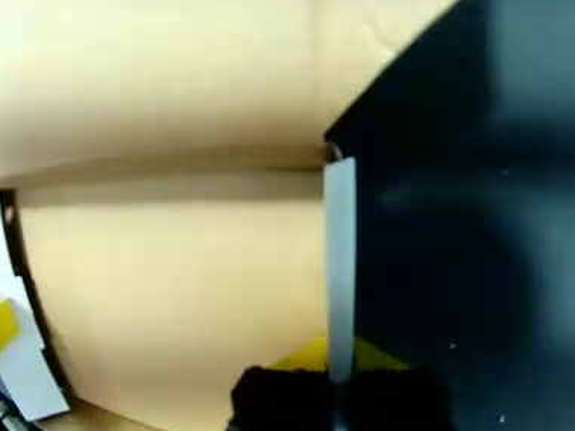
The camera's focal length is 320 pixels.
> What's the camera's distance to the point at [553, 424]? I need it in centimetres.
10 centimeters
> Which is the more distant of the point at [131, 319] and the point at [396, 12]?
the point at [131, 319]
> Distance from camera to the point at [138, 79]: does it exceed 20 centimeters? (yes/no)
no
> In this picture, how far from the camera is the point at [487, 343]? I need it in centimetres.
10 centimeters
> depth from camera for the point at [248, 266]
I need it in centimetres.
12 centimeters
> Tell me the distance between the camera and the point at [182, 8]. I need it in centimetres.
10 centimeters
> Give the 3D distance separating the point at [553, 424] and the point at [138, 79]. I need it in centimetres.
27 centimeters
